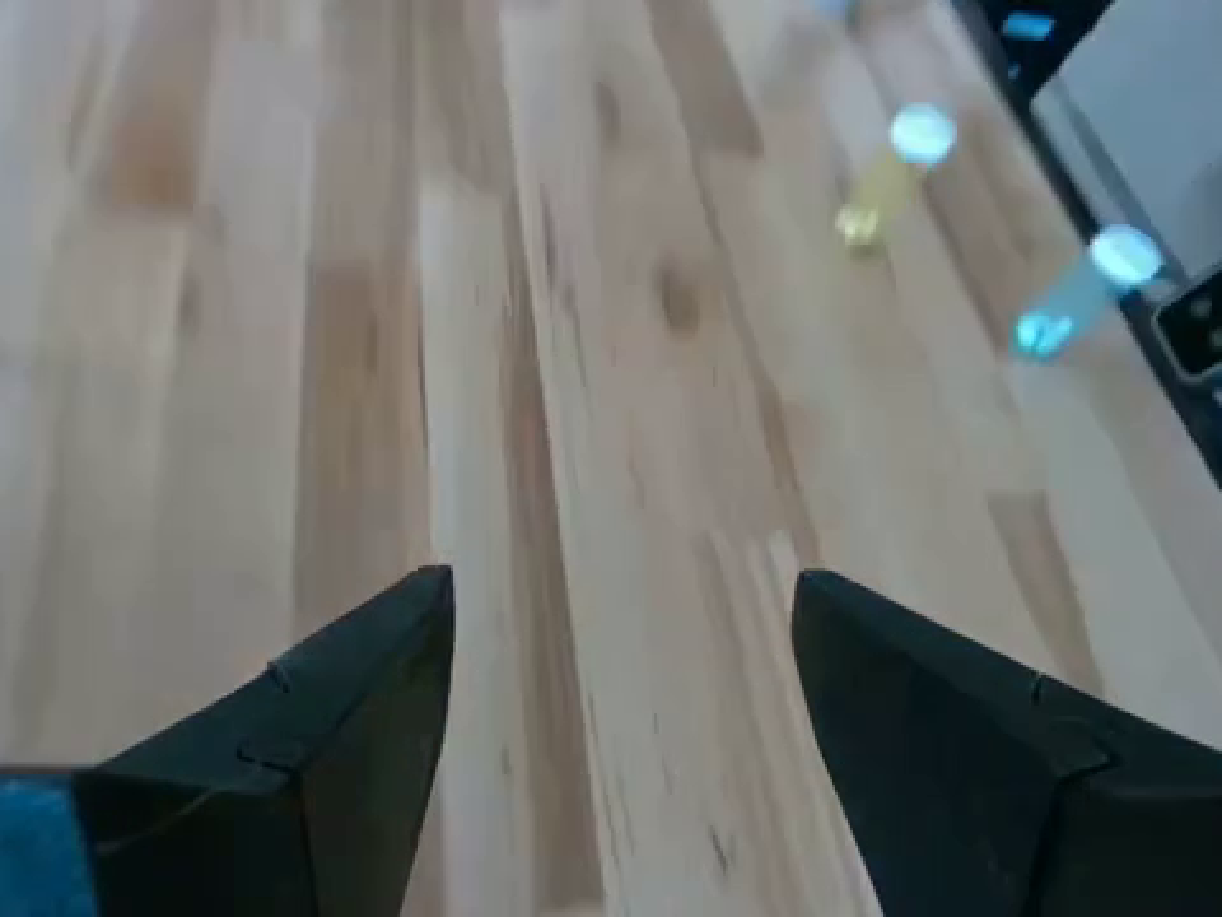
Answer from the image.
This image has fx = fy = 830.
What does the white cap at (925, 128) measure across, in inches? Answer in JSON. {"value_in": 1.1}
